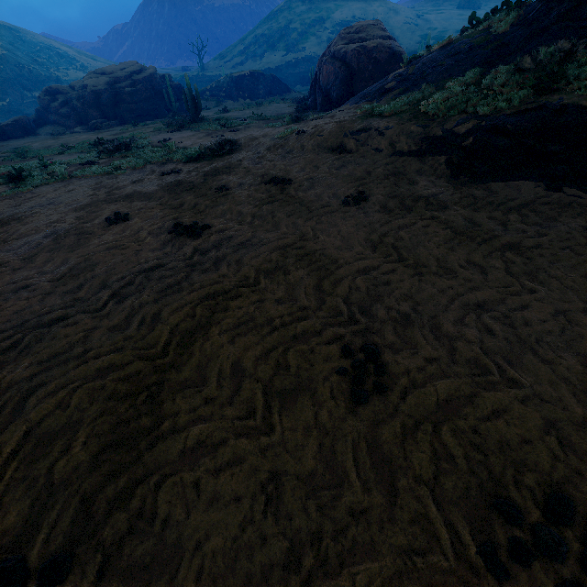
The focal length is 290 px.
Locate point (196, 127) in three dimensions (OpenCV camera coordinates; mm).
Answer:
(-6640, -11424, 20141)

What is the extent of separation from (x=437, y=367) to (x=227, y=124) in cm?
2065

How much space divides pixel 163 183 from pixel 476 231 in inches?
314

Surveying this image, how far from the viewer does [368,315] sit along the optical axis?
3.18 m

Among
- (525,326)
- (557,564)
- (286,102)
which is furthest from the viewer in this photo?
(286,102)

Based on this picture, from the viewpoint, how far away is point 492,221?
4508 mm

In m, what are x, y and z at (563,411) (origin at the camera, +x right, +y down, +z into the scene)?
(1.97, 0.86, 2.14)

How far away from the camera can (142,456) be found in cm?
218

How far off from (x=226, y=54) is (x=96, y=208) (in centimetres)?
9006

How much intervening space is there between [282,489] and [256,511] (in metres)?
0.20

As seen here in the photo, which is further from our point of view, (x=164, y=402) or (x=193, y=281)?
(x=193, y=281)

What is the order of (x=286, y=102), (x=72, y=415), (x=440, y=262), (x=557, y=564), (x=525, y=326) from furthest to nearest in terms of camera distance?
(x=286, y=102) → (x=440, y=262) → (x=525, y=326) → (x=72, y=415) → (x=557, y=564)

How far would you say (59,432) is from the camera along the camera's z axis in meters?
2.42

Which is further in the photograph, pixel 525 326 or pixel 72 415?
pixel 525 326

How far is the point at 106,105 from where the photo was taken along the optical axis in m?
27.6

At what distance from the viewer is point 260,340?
3020 millimetres

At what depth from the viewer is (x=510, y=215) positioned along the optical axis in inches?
179

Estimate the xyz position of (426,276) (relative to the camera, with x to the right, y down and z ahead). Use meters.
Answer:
(1.63, -0.21, 3.60)

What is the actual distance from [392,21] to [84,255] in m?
86.3

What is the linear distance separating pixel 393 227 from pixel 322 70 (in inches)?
807

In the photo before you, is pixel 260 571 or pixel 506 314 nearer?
pixel 260 571

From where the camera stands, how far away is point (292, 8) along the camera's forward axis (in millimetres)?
73250

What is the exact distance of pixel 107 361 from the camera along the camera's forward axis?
9.71ft
